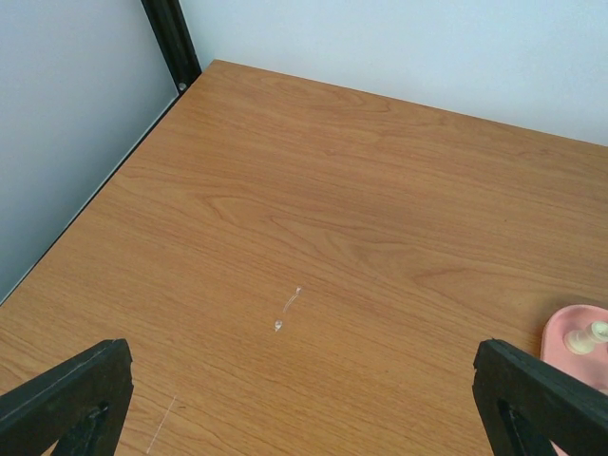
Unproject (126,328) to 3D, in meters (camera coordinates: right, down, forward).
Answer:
(-0.136, 0.077, 0.290)

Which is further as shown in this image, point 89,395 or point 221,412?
point 221,412

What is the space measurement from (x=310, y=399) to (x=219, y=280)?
117 millimetres

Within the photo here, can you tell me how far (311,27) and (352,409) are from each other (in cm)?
36.3

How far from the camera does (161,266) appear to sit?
0.319 m

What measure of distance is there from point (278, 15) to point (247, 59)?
0.079 meters

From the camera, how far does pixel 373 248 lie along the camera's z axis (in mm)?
317

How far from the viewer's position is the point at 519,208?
0.330m

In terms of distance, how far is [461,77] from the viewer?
367 millimetres

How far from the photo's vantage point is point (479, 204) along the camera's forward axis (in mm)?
335

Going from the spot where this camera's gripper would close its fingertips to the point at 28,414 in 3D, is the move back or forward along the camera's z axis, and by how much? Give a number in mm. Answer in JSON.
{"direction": "back", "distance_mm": 35}

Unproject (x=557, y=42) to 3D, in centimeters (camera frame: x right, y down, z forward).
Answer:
(21.6, -15.8, 31.0)

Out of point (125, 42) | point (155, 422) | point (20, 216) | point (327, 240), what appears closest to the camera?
point (155, 422)

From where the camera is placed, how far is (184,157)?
1.266 ft

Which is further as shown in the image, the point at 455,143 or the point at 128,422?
the point at 455,143

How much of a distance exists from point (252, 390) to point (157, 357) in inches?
3.04

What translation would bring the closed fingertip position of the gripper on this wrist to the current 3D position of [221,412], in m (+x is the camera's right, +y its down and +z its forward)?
(-0.055, 0.092, 0.160)

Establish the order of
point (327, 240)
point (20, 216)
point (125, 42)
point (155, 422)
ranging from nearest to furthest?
point (155, 422) → point (327, 240) → point (20, 216) → point (125, 42)

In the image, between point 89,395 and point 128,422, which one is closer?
point 89,395

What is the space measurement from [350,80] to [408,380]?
32.1 cm

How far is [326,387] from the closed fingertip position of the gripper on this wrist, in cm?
18.3

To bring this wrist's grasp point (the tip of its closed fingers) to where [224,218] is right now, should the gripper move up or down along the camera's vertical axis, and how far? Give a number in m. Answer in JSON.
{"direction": "up", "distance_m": 0.045}

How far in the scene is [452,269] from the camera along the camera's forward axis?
0.303m

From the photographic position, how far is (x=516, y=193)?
33.9cm

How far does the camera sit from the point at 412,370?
0.264 meters

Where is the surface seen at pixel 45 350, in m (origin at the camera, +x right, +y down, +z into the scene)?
(-0.198, 0.093, 0.284)

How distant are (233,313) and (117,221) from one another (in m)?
0.150
